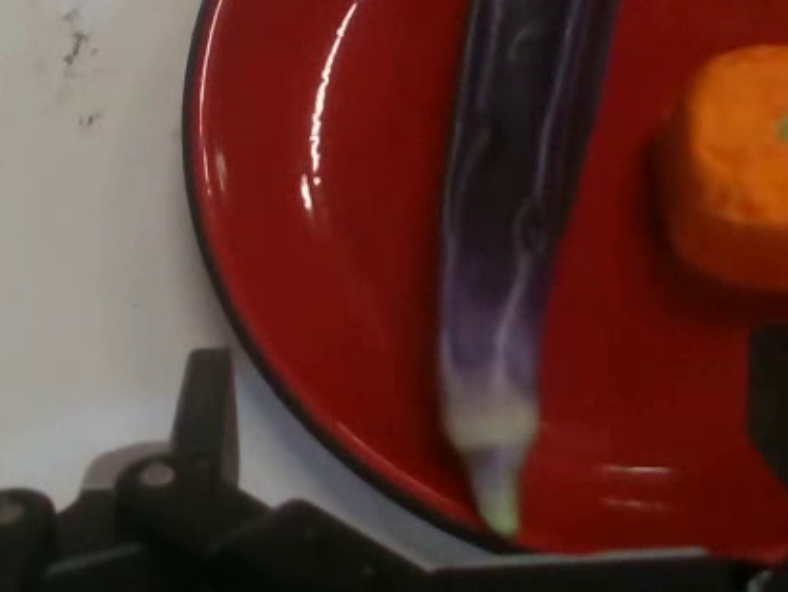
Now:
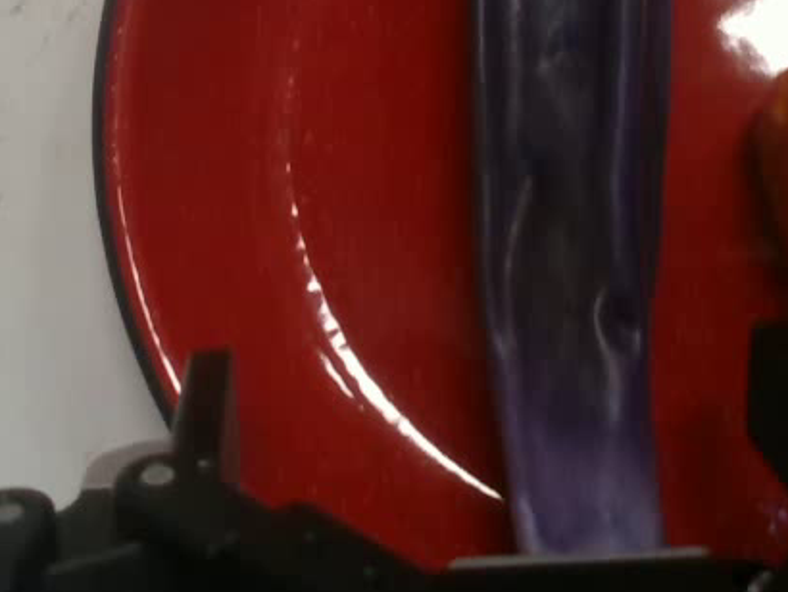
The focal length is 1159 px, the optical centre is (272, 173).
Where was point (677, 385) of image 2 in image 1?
[570, 306]
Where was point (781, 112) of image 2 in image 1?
[666, 116]
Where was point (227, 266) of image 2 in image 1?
[265, 174]
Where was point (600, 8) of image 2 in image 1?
[554, 25]
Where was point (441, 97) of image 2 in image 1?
[438, 84]
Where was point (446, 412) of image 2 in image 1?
[404, 303]
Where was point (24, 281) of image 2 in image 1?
[110, 172]
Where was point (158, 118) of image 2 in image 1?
[235, 60]
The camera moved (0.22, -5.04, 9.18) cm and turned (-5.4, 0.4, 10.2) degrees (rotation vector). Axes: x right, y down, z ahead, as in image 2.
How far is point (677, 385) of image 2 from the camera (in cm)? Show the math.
Same point in image 1: (570, 306)
Lens distortion: small
With the camera's turn undone = (570, 306) rotated by (5.4, -0.4, -10.2) degrees = (569, 143)
Disparity in y = 143 - 385 = -242 px
Pixels from centre = 143 - 173 = -30 px
Depth = (focal length × move down - pixels from centre × move ahead) / disparity = (1159 × (-5.04) - (-30) × 9.18) / (-242) = (-5841.36 - (-275.4)) / (-242) = -5565.96 / (-242) = 23.0 cm
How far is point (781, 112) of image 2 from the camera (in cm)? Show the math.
Same point in image 1: (666, 116)
Lens distortion: small
With the camera's turn undone = (666, 116) rotated by (5.4, -0.4, -10.2) degrees = (635, -63)
Disparity in y = -63 - 112 = -175 px
Pixels from centre = -63 - 173 = -236 px
Depth = (focal length × move down - pixels from centre × move ahead) / disparity = (1159 × (-5.04) - (-236) × 9.18) / (-175) = (-5841.36 - (-2166.48)) / (-175) = -3674.88 / (-175) = 21.0 cm
